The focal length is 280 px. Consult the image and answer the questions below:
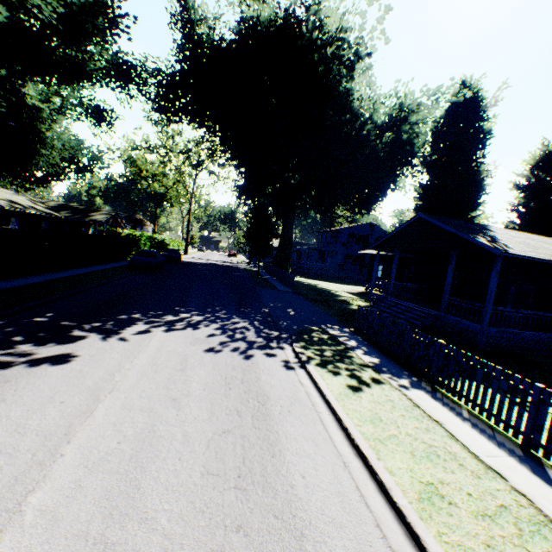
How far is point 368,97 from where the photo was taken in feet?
79.4

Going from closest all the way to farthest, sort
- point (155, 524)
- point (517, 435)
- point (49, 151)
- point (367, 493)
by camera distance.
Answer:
point (155, 524)
point (367, 493)
point (517, 435)
point (49, 151)

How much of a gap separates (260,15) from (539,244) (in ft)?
100

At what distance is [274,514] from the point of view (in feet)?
10.8

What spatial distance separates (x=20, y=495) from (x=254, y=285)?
20627mm

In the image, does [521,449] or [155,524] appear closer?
[155,524]

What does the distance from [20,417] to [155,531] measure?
10.0 feet

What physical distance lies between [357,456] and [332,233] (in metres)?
45.6

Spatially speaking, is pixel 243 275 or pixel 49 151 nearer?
pixel 243 275

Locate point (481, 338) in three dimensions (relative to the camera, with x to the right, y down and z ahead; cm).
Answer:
(944, 287, 1266)

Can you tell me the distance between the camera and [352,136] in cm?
2864

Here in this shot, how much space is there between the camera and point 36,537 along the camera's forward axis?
269 centimetres

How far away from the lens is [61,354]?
21.2ft

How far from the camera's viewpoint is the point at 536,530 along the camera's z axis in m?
3.47

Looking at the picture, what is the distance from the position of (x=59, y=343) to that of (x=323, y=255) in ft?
154

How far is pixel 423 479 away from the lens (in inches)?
160

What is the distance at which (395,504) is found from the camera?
361 cm

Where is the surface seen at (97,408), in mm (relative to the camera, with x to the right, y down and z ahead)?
(-3065, 2267, 4727)

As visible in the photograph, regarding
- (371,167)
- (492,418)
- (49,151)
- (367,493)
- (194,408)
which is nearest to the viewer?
(367,493)

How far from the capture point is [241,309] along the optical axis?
13.8 metres

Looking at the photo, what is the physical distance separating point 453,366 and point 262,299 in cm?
1144

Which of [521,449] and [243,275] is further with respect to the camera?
[243,275]

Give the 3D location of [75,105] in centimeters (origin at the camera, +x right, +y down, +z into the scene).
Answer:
(-1849, -1571, 2545)
